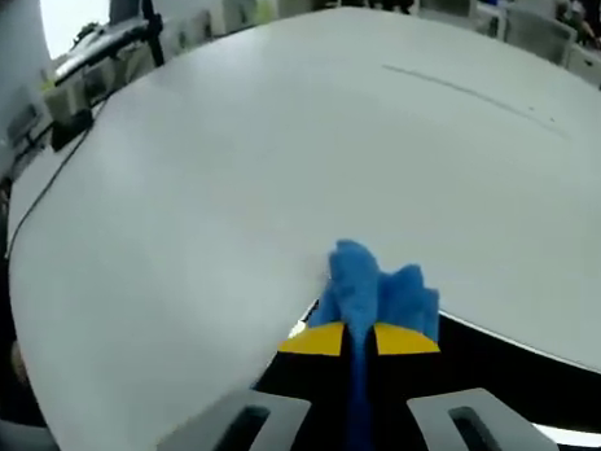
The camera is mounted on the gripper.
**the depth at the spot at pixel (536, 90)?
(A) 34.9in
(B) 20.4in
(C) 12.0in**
(C) 12.0in

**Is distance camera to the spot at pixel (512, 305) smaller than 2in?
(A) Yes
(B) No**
(B) No

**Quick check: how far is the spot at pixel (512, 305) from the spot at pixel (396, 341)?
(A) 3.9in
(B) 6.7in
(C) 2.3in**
(A) 3.9in

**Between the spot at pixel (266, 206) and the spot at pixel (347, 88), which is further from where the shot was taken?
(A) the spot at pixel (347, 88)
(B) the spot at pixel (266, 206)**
(A) the spot at pixel (347, 88)

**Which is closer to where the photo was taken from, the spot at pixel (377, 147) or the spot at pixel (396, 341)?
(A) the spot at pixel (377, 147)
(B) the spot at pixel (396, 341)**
(B) the spot at pixel (396, 341)

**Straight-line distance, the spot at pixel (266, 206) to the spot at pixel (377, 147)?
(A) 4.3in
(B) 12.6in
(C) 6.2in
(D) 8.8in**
(A) 4.3in

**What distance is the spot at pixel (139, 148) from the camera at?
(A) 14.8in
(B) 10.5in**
(B) 10.5in

